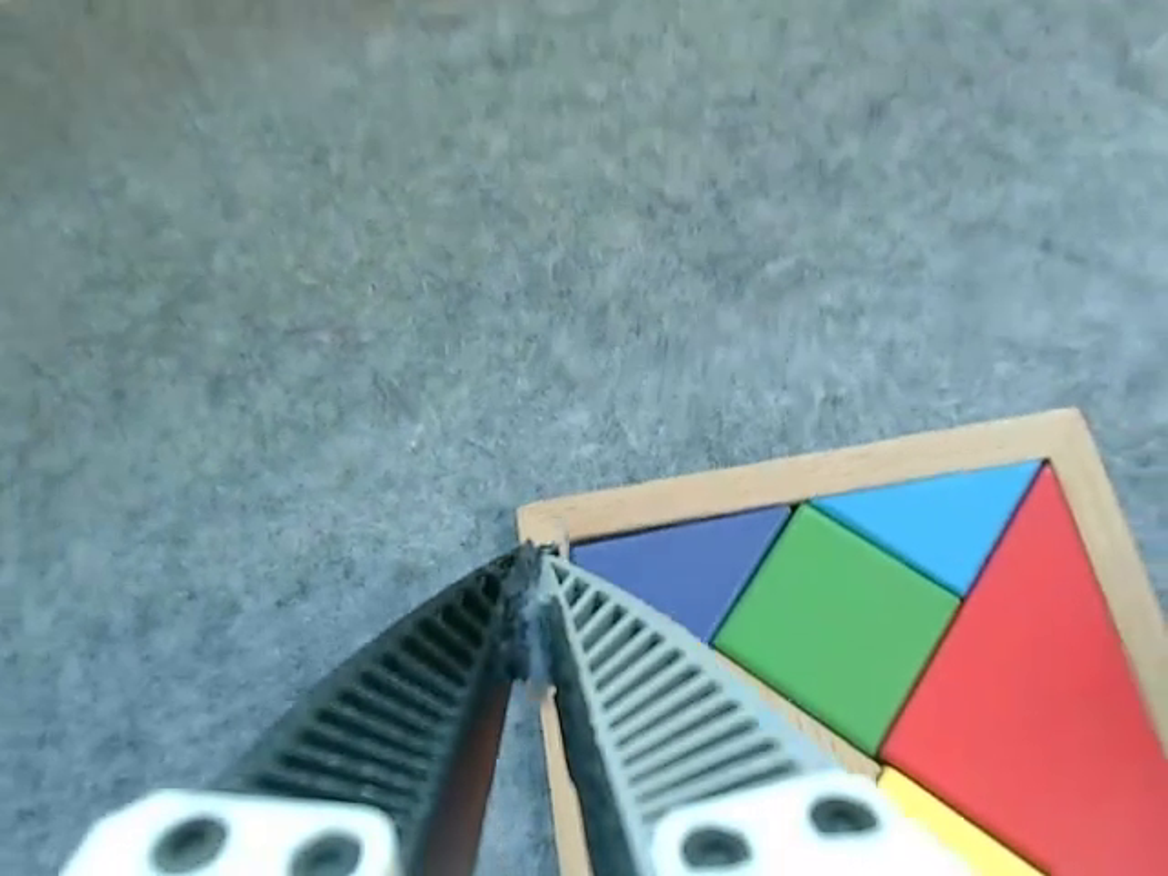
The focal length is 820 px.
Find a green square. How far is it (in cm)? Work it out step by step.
Position in the image: (838, 623)
Opposite edges: (791, 700), (883, 551)
Span in pixels = sqrt((883 - 791)**2 + (700 - 551)**2) = 175 px
True span ~ 3.5 cm
Depth = focal length * true span / span in pixels = 820 * 3.5 / 175 = 16.4 cm
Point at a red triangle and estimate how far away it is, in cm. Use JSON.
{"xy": [1022, 677], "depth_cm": 15.5}
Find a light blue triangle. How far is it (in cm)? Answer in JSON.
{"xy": [922, 517], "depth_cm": 16.9}
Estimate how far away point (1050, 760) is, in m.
0.150
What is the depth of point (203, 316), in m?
0.221
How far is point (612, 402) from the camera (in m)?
0.197
